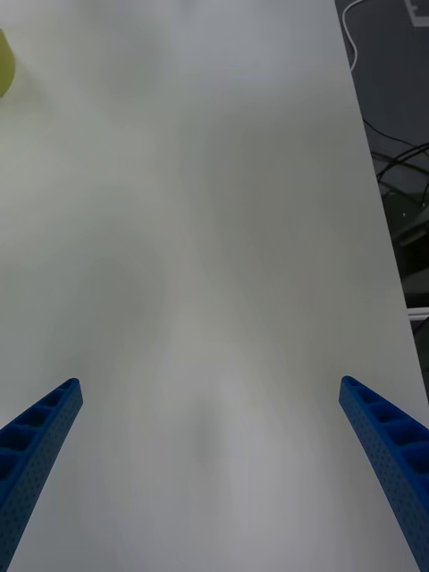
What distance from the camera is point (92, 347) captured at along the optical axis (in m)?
0.339

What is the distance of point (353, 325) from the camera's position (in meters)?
0.350

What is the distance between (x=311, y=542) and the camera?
29.1 centimetres

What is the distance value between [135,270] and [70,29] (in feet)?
1.211

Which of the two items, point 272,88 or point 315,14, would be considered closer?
point 272,88

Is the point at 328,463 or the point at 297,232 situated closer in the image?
the point at 328,463

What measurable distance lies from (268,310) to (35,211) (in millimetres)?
276

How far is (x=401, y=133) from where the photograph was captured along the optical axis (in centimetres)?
142.3

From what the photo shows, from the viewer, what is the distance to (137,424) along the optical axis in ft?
1.044

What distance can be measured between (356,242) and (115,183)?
0.275 meters

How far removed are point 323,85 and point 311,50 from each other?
0.062m

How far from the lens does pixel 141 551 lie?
28.7cm

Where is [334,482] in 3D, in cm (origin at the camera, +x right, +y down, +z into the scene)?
(10.7, 17.0, 30.5)

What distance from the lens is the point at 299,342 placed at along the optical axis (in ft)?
1.130

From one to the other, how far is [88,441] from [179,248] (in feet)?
0.673

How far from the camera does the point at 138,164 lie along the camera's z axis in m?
0.407

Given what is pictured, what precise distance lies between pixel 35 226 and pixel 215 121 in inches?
9.65

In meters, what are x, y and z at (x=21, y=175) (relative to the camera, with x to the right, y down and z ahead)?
(-0.220, -0.129, 0.399)

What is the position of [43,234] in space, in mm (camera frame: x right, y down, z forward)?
(-183, -57, 376)

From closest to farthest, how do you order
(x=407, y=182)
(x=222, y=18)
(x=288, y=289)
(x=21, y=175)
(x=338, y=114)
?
(x=288, y=289)
(x=21, y=175)
(x=338, y=114)
(x=222, y=18)
(x=407, y=182)

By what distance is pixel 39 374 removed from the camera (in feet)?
1.084

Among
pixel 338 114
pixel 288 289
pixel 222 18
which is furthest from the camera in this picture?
pixel 222 18

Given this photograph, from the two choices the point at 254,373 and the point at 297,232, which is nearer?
the point at 254,373
